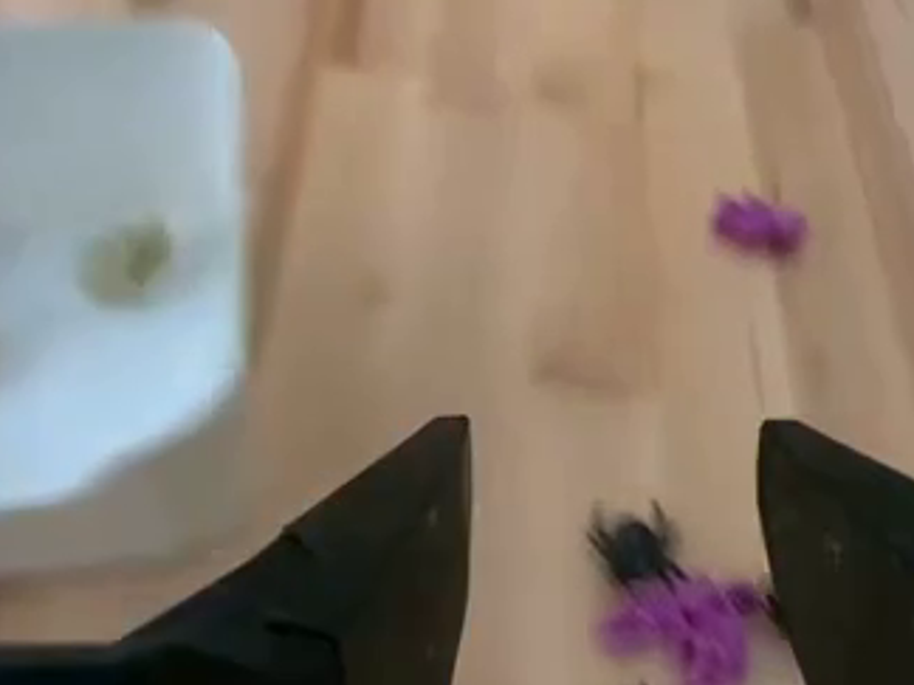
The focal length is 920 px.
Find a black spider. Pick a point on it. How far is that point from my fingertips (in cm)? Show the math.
Where the fingertips would meet: pixel (620, 458), depth ≈ 11.0 cm
Black spider: pixel (630, 542), depth ≈ 26.9 cm
Ahead = object depth - fingertip depth = 26.9 - 11.0 = 15.9 cm
Right of the fingertips ≈ 1.8 cm
Down from the fingertips ≈ 5.3 cm
Total distance = √(ahead² + right² + down²) = √(15.9² + 1.8² + 5.3²) = 16.9 cm
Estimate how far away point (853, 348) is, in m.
0.323
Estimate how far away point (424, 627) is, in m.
0.080
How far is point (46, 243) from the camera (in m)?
0.303
